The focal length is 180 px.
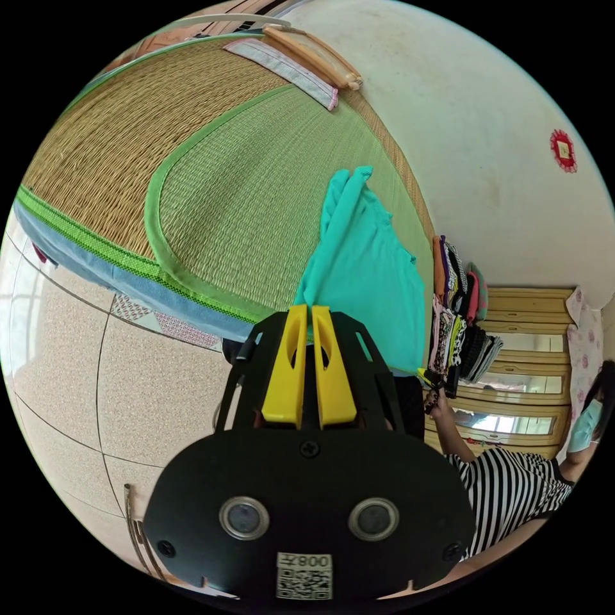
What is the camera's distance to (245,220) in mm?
242

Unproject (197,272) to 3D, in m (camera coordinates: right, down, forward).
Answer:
(-0.141, -0.050, 0.200)

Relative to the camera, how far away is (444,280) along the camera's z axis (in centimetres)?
120.4

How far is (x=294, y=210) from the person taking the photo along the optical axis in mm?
307

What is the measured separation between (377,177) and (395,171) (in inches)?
13.24

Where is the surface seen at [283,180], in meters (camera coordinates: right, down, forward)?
(-0.049, -0.248, 0.286)

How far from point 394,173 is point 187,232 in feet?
3.371

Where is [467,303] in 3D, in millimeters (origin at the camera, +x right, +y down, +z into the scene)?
(1708, -87, 1494)

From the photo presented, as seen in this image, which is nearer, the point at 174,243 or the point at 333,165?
the point at 174,243

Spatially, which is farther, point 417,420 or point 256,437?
point 417,420

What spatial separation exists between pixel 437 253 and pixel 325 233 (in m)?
1.467

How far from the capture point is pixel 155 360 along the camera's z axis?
2.256 ft

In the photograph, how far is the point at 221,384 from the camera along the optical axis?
0.950m

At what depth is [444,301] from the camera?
4.169ft

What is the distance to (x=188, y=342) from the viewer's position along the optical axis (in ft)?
2.694

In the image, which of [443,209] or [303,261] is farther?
[443,209]

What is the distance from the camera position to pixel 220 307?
0.742ft

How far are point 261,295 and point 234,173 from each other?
0.658 ft

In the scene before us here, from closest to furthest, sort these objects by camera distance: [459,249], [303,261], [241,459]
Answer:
1. [241,459]
2. [303,261]
3. [459,249]

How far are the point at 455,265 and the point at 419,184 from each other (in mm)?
726

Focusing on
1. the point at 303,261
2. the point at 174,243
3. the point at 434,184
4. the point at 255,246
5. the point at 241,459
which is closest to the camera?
the point at 241,459

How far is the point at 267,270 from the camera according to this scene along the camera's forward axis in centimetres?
27.1

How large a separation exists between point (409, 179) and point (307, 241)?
3.770ft
